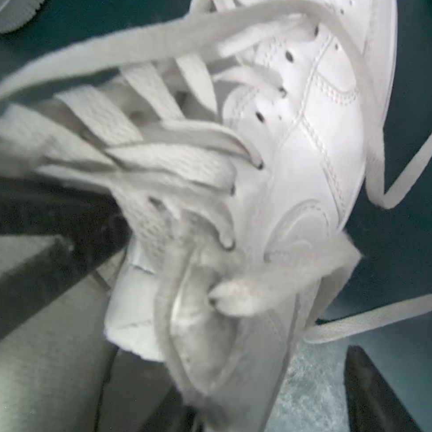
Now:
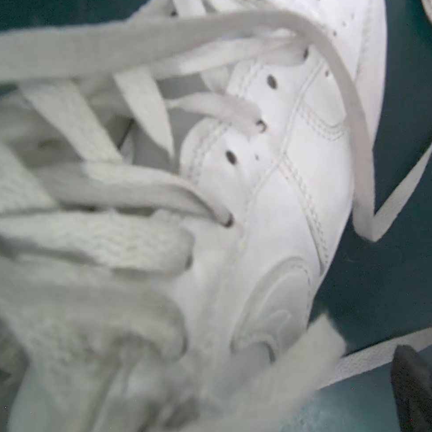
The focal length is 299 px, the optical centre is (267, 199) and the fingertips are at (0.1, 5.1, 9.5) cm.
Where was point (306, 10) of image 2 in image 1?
out of view
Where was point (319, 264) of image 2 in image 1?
[336, 211]
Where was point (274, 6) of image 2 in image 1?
out of view
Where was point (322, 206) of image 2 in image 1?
[336, 160]
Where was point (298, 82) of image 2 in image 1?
[311, 55]
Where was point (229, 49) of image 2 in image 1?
[255, 32]
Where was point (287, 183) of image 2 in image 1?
[305, 139]
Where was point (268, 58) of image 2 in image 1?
[286, 36]
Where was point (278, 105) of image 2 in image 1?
[295, 75]
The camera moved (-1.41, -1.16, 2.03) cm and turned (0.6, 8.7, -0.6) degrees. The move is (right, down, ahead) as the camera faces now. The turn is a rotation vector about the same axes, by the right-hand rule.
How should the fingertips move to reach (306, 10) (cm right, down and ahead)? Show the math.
Match in image 1: out of view, so can't triangulate
Depth by eye ≈ 9.8 cm
Right of the camera ≈ 1.3 cm
Down from the camera ≈ -5.8 cm
From the fingertips = (right, down, depth) − fingertips = (1.3, -5.8, 9.8) − (0.1, 5.1, 9.5) = (1.2, -10.9, 0.3) cm
Between the fingers? no
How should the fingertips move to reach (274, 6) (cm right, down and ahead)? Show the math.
Match in image 1: out of view, so can't triangulate
Depth by eye ≈ 9.3 cm
Right of the camera ≈ 0.2 cm
Down from the camera ≈ -5.6 cm
From the fingertips = (right, down, depth) − fingertips = (0.2, -5.6, 9.3) − (0.1, 5.1, 9.5) = (0.1, -10.7, -0.2) cm
Between the fingers? no
